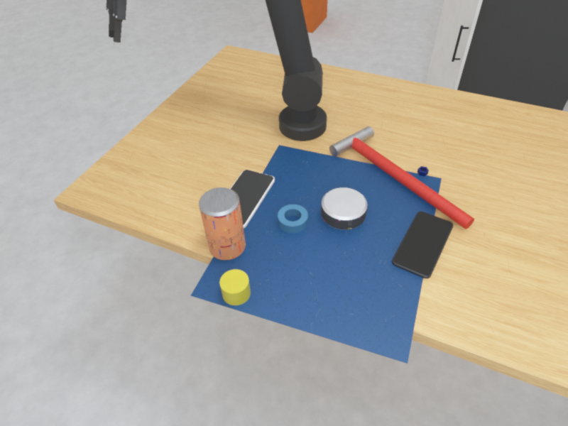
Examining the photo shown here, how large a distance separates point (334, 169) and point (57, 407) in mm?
1143

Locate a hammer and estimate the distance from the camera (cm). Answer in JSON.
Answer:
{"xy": [400, 175], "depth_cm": 90.4}

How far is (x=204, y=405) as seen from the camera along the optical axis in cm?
137.4

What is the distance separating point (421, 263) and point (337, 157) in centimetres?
32.0

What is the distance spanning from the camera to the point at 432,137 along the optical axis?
102.1cm

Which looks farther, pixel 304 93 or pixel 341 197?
pixel 304 93

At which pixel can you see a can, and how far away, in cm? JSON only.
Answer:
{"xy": [343, 208], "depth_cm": 82.7}

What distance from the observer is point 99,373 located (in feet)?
4.763

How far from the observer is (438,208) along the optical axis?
85.2 cm

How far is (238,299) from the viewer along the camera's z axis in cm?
72.1

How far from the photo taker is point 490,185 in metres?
0.908

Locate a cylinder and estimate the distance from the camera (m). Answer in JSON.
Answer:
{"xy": [235, 287], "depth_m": 0.715}

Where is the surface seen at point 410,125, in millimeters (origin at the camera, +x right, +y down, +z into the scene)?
(296, -206, 1055)

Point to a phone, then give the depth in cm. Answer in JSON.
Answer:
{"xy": [422, 244], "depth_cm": 79.7}

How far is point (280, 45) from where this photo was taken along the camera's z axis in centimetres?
89.2

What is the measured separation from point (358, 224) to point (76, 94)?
2.347m

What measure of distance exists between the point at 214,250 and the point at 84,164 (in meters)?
1.662

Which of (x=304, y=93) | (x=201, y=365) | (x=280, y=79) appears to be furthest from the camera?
(x=201, y=365)

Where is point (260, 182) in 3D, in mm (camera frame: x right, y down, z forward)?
(-47, -63, 921)

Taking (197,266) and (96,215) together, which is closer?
(96,215)

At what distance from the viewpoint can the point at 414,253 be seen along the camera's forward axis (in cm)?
78.5
